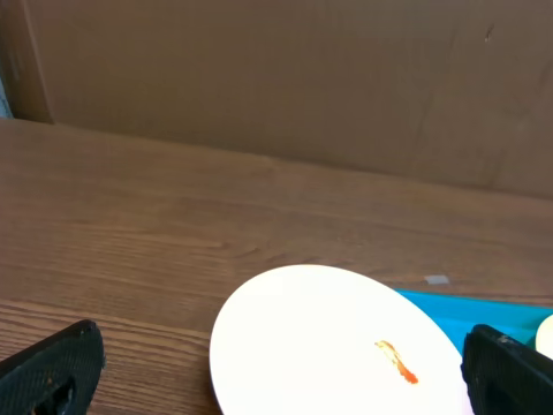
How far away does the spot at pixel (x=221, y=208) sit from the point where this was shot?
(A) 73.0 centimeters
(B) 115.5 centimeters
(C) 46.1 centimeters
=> C
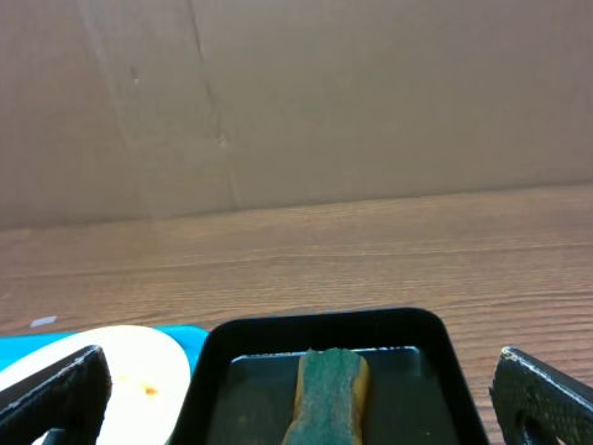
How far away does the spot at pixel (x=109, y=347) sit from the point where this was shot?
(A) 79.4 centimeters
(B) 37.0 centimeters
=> B
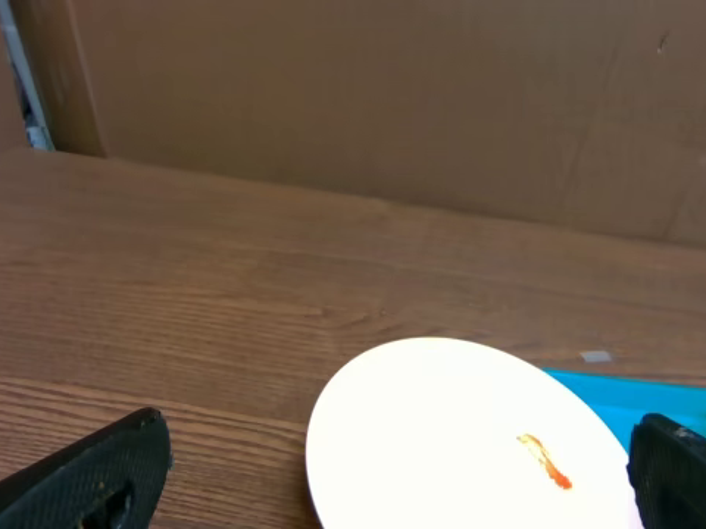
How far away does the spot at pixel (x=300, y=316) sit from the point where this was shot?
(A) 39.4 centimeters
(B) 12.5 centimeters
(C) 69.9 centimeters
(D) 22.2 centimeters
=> A
